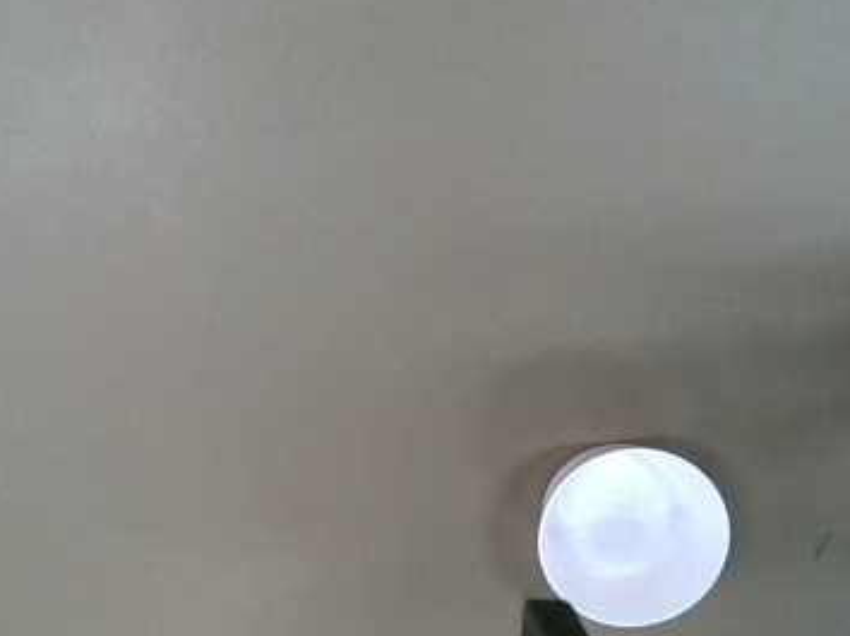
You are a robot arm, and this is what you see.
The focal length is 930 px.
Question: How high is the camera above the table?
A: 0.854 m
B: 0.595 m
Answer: B

